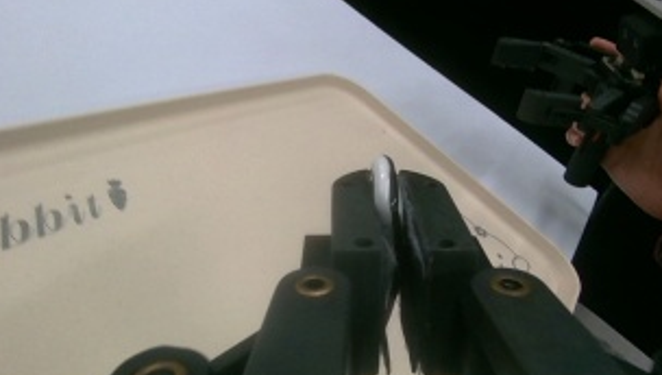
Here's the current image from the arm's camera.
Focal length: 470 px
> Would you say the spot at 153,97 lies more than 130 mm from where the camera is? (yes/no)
yes
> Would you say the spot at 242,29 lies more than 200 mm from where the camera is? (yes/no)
yes
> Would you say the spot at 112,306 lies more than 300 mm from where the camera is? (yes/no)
no
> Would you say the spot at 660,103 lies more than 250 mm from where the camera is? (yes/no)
yes
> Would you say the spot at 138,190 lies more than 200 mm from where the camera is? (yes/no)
yes
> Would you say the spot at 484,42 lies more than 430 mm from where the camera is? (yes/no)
yes
